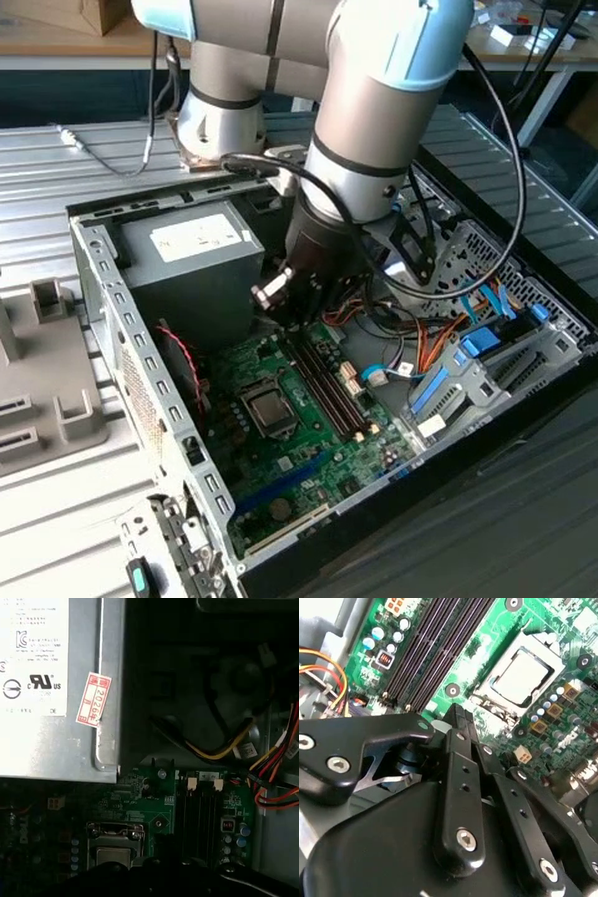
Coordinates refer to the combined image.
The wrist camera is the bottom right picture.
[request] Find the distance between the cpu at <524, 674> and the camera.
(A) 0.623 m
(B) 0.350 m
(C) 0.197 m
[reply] C
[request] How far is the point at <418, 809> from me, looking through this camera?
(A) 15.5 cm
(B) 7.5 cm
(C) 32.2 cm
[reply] B
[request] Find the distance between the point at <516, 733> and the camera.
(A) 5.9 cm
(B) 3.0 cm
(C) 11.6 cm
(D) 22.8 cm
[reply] D
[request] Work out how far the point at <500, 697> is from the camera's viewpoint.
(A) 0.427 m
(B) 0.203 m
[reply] B
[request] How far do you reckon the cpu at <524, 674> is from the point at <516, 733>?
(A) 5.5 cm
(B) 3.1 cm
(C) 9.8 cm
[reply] A
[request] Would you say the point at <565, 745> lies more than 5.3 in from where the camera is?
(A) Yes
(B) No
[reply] A
